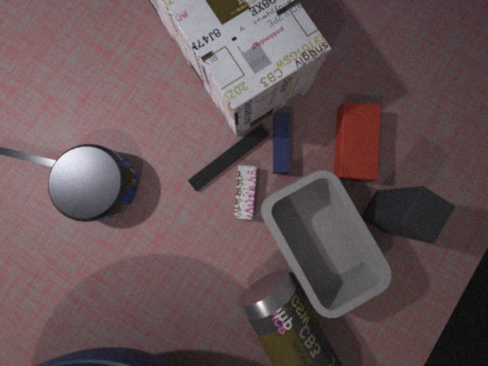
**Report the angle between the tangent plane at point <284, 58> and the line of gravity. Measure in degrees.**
90

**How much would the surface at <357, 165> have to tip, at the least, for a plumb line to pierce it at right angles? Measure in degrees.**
0

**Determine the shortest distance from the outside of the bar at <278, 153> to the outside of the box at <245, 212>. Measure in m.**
0.02

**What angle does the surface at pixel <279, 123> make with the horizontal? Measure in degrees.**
0

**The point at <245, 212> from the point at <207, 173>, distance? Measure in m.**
0.06

